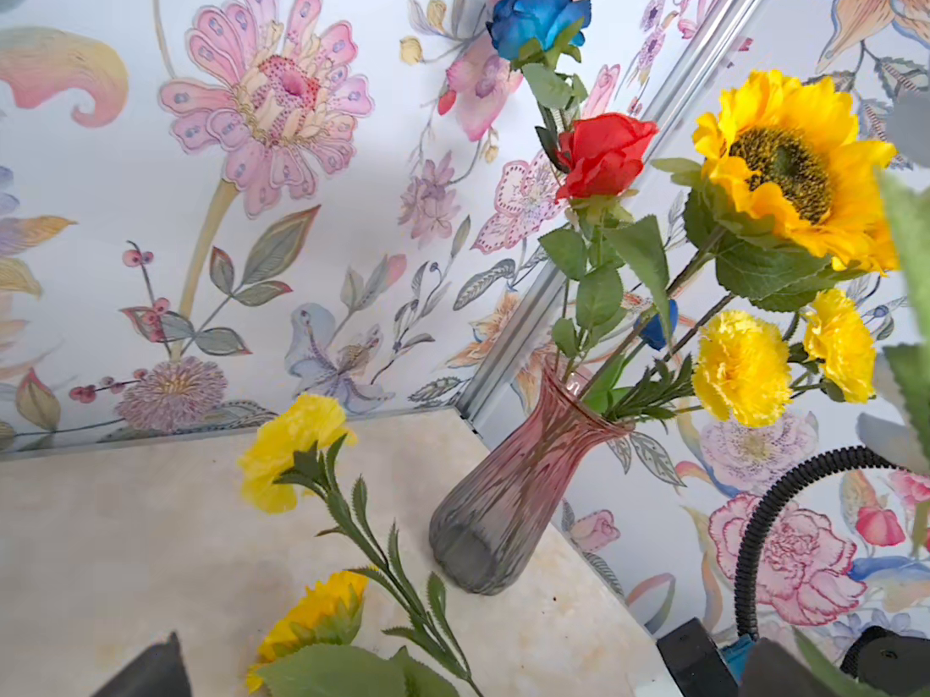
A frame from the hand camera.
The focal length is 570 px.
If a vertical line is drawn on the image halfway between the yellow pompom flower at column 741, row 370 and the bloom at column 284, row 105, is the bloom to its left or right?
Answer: left
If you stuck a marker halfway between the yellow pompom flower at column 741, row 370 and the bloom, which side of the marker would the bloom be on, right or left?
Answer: left
